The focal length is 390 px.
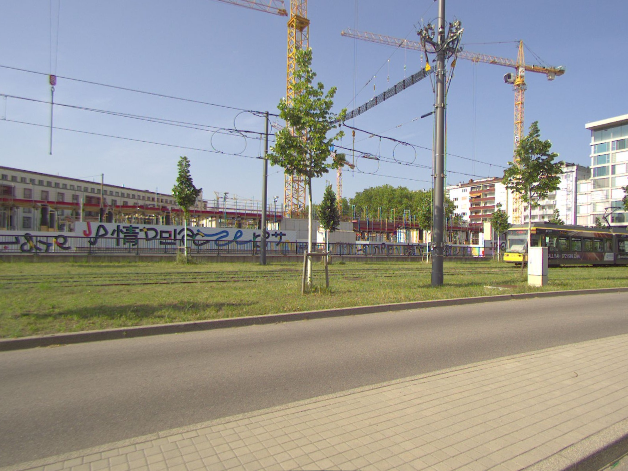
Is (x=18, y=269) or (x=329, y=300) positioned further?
(x=18, y=269)

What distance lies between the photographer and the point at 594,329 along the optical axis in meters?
6.61

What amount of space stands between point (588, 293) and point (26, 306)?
14124 millimetres

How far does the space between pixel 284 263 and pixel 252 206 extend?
22.6m

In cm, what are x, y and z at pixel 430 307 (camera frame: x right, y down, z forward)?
(257, 153, 844)

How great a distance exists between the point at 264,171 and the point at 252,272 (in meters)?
10.3

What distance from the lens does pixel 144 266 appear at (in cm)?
1978

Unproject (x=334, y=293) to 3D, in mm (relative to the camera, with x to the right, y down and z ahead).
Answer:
(520, 1418, 9843)

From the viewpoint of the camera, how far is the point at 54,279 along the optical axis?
40.5 feet

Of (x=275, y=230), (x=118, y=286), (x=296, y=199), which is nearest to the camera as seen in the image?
(x=118, y=286)

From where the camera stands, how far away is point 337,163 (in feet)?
33.3

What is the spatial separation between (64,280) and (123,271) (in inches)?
148

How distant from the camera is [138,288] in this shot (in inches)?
438

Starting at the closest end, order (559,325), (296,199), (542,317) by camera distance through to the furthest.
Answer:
(559,325) → (542,317) → (296,199)

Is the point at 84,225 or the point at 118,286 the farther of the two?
the point at 84,225

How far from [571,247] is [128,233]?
3728 centimetres

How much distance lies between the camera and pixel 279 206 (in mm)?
48290

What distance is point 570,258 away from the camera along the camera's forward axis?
103 feet

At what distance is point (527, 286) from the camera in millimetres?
11375

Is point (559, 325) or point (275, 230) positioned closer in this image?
point (559, 325)

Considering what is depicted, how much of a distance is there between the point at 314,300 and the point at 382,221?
49.6m

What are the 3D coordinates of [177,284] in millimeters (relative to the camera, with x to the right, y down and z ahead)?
(-4236, 1475, 12127)

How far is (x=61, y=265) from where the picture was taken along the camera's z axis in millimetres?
18035
